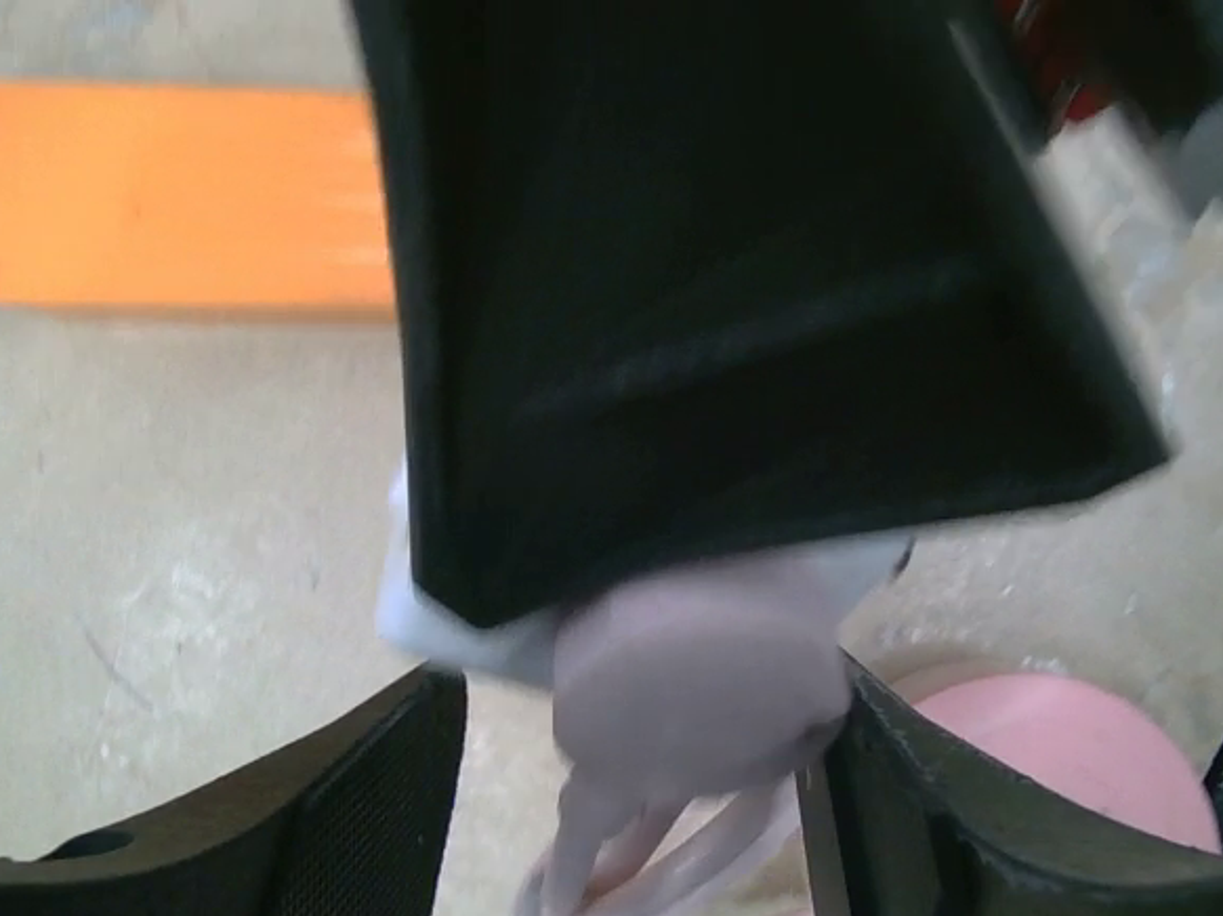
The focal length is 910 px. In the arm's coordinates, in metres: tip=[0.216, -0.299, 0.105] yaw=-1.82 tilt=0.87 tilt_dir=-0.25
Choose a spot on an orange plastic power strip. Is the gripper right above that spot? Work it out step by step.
Orange plastic power strip: pixel (152, 198)
Where the gripper would land: (640, 660)
Offset right in the image ~ -0.115 m
Offset up in the image ~ 0.097 m
Image right, in the arm's axes = (cos(yaw), sin(yaw)) = (cos(-1.82), sin(-1.82)) = (-0.247, -0.969)
Image up, in the arm's axes = (-sin(yaw), cos(yaw)) = (0.969, -0.247)
Move = offset right * image right + offset up * image up = -0.115 * (-0.247, -0.969) + 0.097 * (0.969, -0.247) = (0.122, 0.087) m
Target = tip + move = (0.216, -0.299) + (0.122, 0.087) = (0.338, -0.212) m
Distance to move = sqrt(0.122**2 + 0.087**2) = 0.150 m
Lined up (within 0.02 m)? 0.150 >= 0.02, so no
